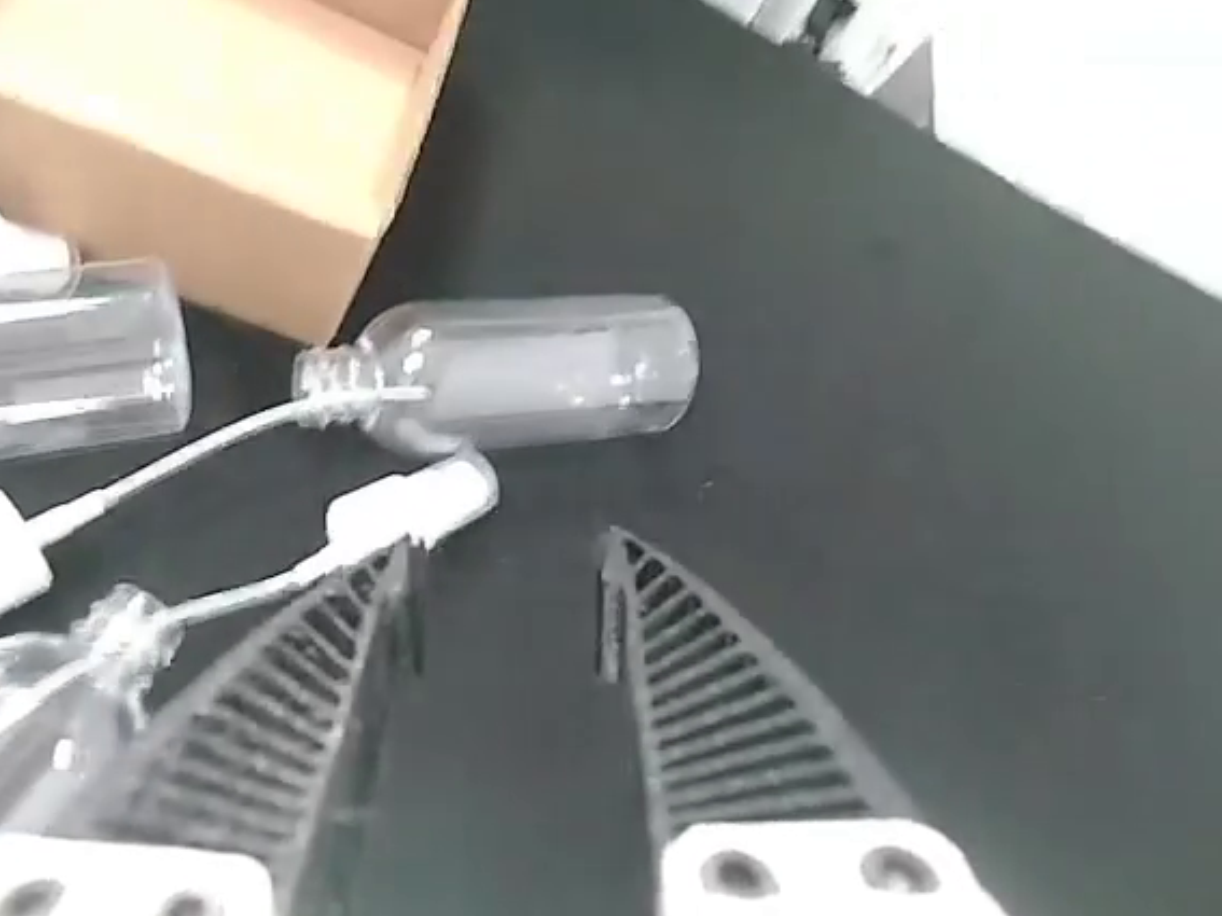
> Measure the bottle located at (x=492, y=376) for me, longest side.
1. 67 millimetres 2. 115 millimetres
2.
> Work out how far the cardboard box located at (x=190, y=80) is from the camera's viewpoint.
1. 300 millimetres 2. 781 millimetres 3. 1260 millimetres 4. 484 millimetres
1.
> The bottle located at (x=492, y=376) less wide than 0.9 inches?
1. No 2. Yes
1.
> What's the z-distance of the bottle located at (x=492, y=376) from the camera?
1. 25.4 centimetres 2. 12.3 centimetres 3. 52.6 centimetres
1.
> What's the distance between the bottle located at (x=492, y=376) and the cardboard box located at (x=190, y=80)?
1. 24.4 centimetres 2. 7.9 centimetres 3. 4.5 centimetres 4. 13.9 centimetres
4.
